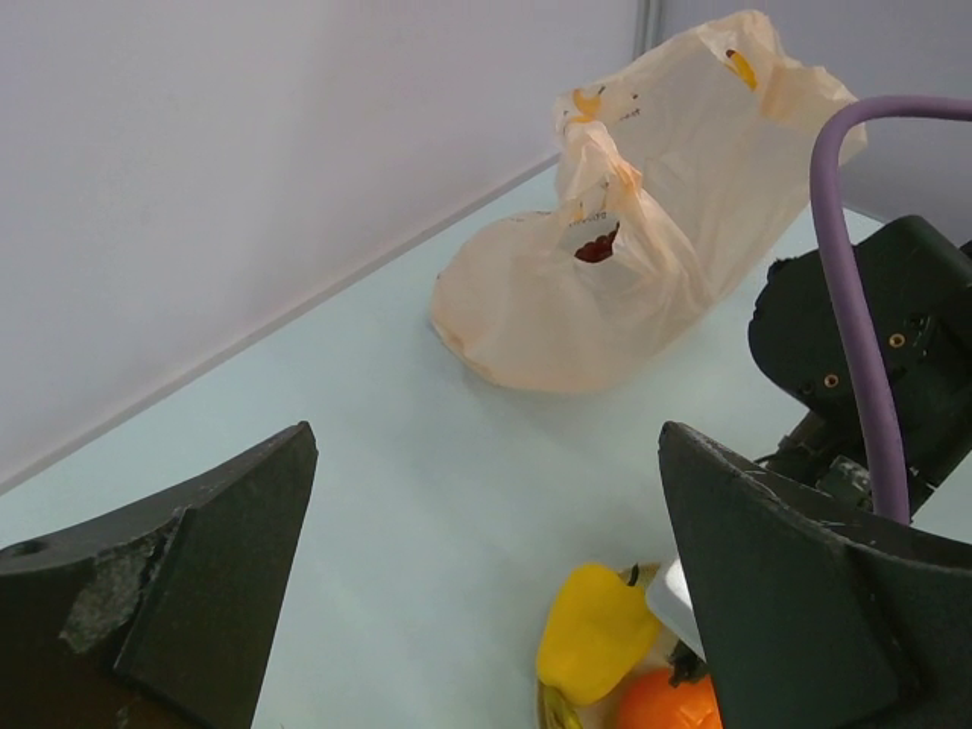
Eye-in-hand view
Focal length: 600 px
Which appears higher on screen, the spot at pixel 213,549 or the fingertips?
The fingertips are higher in the picture.
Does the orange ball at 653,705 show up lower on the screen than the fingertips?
Yes.
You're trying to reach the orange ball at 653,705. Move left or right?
Right, as far as I can tell.
